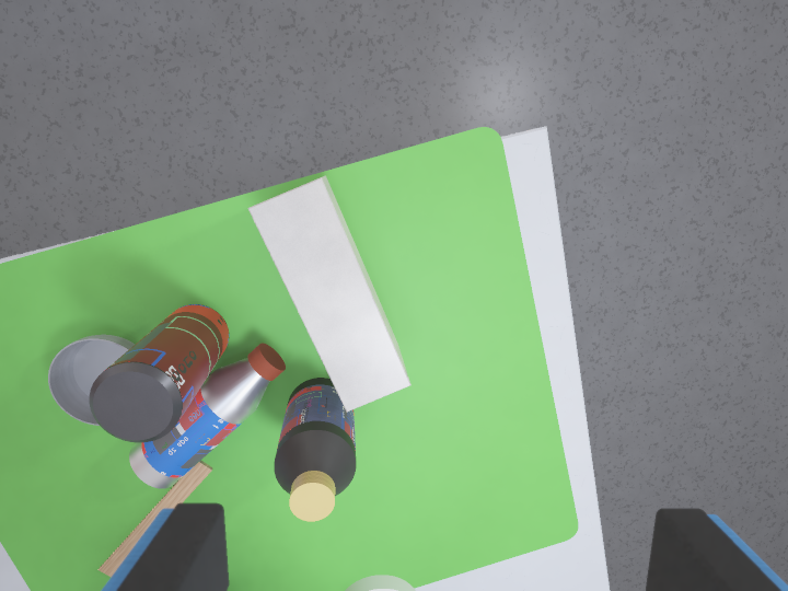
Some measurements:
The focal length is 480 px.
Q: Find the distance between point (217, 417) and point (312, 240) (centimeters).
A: 17
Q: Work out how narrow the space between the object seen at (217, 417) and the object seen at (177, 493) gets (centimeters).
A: 1
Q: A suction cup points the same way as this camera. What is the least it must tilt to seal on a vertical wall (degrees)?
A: 74
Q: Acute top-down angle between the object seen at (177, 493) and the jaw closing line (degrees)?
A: 48
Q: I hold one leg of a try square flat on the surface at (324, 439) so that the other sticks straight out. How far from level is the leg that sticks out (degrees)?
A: 34
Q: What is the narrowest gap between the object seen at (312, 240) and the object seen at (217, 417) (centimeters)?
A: 4
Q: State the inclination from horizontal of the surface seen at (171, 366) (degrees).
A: 90
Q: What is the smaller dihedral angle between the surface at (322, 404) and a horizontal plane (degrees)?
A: 90
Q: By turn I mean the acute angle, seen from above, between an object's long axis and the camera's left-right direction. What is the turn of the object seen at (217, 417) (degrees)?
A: 42
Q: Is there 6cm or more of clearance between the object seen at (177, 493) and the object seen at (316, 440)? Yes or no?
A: yes
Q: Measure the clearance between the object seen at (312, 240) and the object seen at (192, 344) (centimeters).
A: 8
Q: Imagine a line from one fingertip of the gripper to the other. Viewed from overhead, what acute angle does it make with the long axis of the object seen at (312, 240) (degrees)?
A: 67
